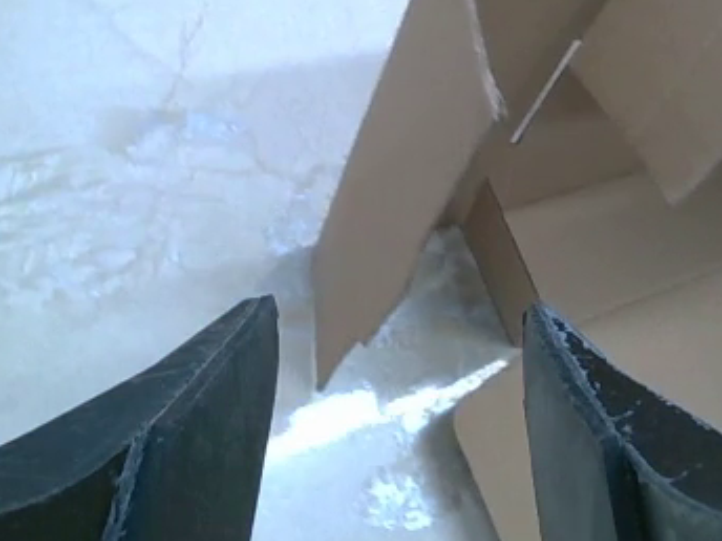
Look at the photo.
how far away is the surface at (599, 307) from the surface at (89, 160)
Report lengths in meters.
The distance of the surface at (89, 160) from the surface at (599, 307) is about 0.215 m.
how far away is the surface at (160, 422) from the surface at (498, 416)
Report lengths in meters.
The distance of the surface at (498, 416) from the surface at (160, 422) is about 0.228 m.
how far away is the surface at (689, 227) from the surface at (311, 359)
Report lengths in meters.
The distance of the surface at (311, 359) from the surface at (689, 227) is about 0.192 m.
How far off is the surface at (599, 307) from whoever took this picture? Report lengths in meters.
The distance between the lens and the surface at (599, 307) is 0.347 m.
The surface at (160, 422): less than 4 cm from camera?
No.
